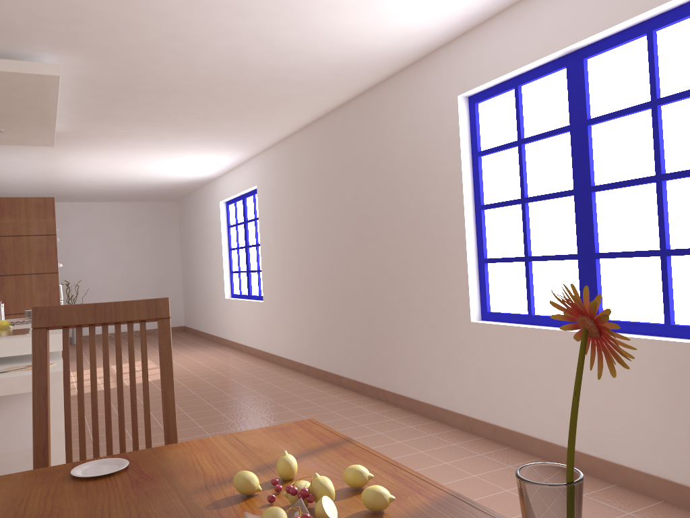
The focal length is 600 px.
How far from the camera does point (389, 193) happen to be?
4573mm

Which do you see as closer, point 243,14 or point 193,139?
point 243,14

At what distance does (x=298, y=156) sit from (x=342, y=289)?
1603 mm

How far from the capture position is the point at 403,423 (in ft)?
13.5

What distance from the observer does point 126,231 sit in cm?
1110

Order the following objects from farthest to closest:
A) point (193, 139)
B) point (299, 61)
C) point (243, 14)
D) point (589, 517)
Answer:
point (193, 139)
point (299, 61)
point (243, 14)
point (589, 517)

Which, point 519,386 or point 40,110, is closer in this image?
point 519,386

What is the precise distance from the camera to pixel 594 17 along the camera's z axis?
9.32 feet

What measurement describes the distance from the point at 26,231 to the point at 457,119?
471cm

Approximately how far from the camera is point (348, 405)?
4747 millimetres

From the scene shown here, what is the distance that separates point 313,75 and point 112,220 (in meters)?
7.83

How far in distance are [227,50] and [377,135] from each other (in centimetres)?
141

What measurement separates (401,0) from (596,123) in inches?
47.0

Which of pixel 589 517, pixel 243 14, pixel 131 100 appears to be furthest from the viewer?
pixel 131 100

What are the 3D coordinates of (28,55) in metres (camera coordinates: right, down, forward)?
(-1.93, -1.24, 3.64)

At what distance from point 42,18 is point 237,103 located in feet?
6.39

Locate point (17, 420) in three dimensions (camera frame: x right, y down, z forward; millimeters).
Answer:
(-1897, 936, 3464)

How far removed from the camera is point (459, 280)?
12.7 ft

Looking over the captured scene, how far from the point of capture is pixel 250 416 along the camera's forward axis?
4560 mm

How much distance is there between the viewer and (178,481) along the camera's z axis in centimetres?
111

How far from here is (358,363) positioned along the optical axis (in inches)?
204

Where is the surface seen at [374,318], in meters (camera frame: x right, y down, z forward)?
(0.24, 0.48, 4.87)

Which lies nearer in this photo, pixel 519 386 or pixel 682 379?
pixel 682 379
